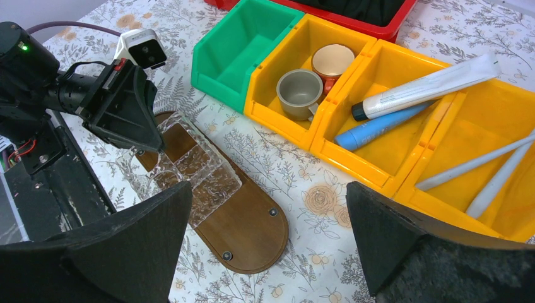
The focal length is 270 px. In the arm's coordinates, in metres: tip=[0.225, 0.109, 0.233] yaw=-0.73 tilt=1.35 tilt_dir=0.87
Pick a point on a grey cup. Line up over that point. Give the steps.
Grey cup: at (299, 85)
Where the gripper would land: (301, 248)
Error right in the picture ~ 0.015 m
Error up in the picture ~ 0.229 m
Picture right, in the arm's axes = (cos(yaw), sin(yaw)) = (cos(-0.73), sin(-0.73)) = (0.745, -0.667)
Picture up, in the arm's axes = (-sin(yaw), cos(yaw)) = (0.667, 0.745)
Move = error right * picture right + error up * picture up = 0.015 * (0.745, -0.667) + 0.229 * (0.667, 0.745) = (0.164, 0.161) m
Goal = tip + move = (0.225, 0.109) + (0.164, 0.161) = (0.389, 0.270) m
Distance to move = sqrt(0.164**2 + 0.161**2) = 0.230 m
Lined up already (within 0.02 m)? 0.230 >= 0.02, so no
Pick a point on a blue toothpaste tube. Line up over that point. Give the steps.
Blue toothpaste tube: at (359, 136)
Where the gripper would land: (301, 248)
Error right in the picture ~ 0.089 m
Error up in the picture ~ 0.137 m
Picture right, in the arm's axes = (cos(yaw), sin(yaw)) = (cos(-0.73), sin(-0.73)) = (0.745, -0.667)
Picture up, in the arm's axes = (-sin(yaw), cos(yaw)) = (0.667, 0.745)
Move = error right * picture right + error up * picture up = 0.089 * (0.745, -0.667) + 0.137 * (0.667, 0.745) = (0.158, 0.043) m
Goal = tip + move = (0.225, 0.109) + (0.158, 0.043) = (0.383, 0.152) m
Distance to move = sqrt(0.158**2 + 0.043**2) = 0.164 m
Lined up already (within 0.02 m)? 0.164 >= 0.02, so no
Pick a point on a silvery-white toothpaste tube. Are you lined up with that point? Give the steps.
Silvery-white toothpaste tube: at (478, 69)
Where the gripper would land: (301, 248)
Error right in the picture ~ 0.215 m
Error up in the picture ~ 0.168 m
Picture right, in the arm's axes = (cos(yaw), sin(yaw)) = (cos(-0.73), sin(-0.73)) = (0.745, -0.667)
Picture up, in the arm's axes = (-sin(yaw), cos(yaw)) = (0.667, 0.745)
Move = error right * picture right + error up * picture up = 0.215 * (0.745, -0.667) + 0.168 * (0.667, 0.745) = (0.272, -0.018) m
Goal = tip + move = (0.225, 0.109) + (0.272, -0.018) = (0.497, 0.091) m
Distance to move = sqrt(0.272**2 + (-0.018)**2) = 0.273 m
Lined up (within 0.02 m)? 0.273 >= 0.02, so no
